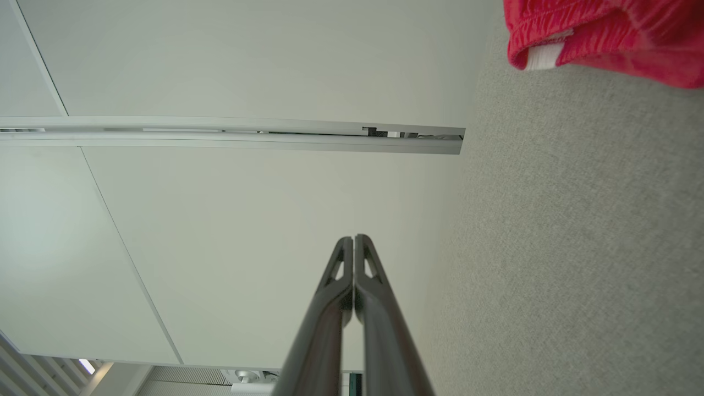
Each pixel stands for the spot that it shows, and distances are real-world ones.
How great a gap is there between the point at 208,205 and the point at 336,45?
49.3 cm

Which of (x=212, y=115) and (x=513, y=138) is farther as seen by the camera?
(x=212, y=115)

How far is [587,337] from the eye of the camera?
0.156 metres

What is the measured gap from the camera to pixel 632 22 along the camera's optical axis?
108 mm

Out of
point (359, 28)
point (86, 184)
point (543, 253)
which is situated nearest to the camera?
point (543, 253)

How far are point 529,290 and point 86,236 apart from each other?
101.6 cm

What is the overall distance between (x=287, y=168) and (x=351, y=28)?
32.8 cm

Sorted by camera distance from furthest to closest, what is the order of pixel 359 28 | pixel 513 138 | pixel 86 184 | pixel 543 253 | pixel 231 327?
1. pixel 231 327
2. pixel 86 184
3. pixel 359 28
4. pixel 513 138
5. pixel 543 253

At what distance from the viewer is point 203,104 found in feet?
2.012

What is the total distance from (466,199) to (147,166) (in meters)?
0.722

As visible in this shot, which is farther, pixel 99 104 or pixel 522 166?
pixel 99 104

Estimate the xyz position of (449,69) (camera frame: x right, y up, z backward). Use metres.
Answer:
(0.216, 0.323, -0.581)

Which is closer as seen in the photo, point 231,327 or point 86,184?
point 86,184

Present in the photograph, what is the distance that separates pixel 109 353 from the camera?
3.135 ft

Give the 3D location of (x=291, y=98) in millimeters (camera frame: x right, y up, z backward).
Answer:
(-132, 270, -614)

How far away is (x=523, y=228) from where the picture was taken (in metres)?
0.221

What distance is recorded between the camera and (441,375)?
40.7 centimetres

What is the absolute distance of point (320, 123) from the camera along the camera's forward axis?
62.5 centimetres

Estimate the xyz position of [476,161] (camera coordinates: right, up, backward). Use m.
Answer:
(0.152, 0.067, -0.323)

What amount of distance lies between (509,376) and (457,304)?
12.3cm

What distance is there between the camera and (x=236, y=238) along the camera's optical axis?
0.751 meters

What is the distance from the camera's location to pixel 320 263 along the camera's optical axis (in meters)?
0.799

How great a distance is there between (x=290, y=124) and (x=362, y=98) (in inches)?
6.95
